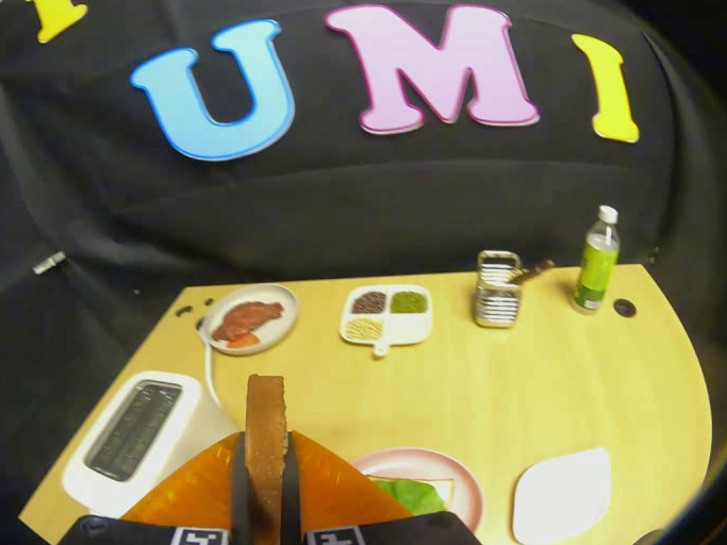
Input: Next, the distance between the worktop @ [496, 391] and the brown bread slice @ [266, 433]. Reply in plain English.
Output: Straight-line distance, the worktop @ [496, 391] to the brown bread slice @ [266, 433]: 43.5 centimeters.
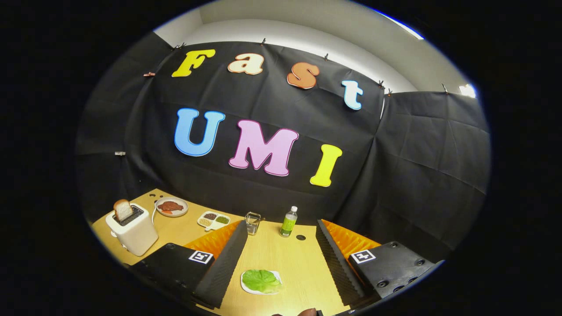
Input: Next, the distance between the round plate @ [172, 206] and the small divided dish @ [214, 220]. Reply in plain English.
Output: Straight-line distance, the round plate @ [172, 206] to the small divided dish @ [214, 220]: 27.1 centimeters.
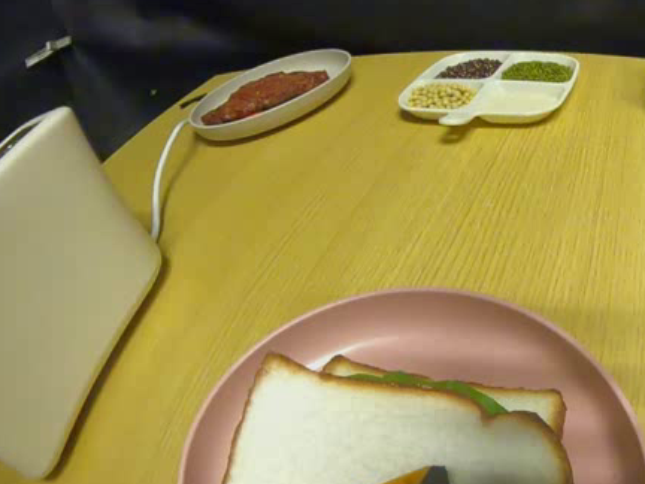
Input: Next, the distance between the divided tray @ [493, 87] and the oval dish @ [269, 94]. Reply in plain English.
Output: Straight-line distance, the divided tray @ [493, 87] to the oval dish @ [269, 94]: 26.5 centimeters.
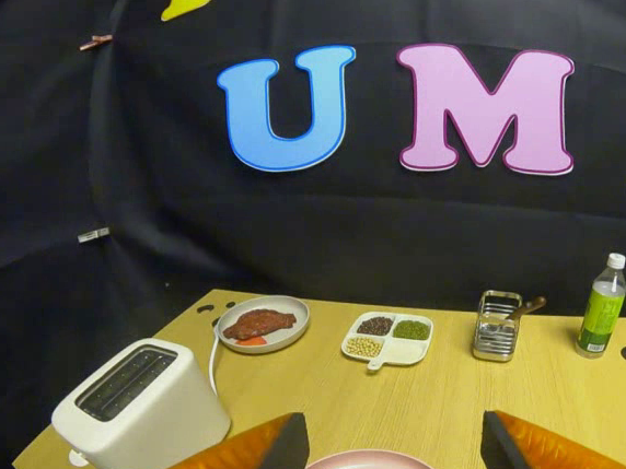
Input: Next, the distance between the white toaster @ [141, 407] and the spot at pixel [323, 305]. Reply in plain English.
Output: Straight-line distance, the white toaster @ [141, 407] to the spot at pixel [323, 305]: 54.9 centimeters.
